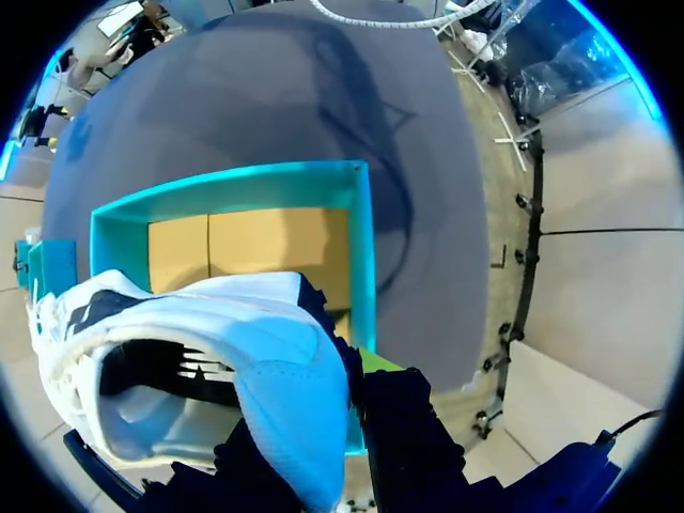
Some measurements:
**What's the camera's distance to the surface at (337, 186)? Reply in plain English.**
It's about 8.8 in away.

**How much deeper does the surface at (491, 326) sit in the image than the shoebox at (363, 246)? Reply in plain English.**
Roughly 38.5 in farther from the camera.

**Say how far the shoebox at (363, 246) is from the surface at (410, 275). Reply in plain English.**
6.6 in

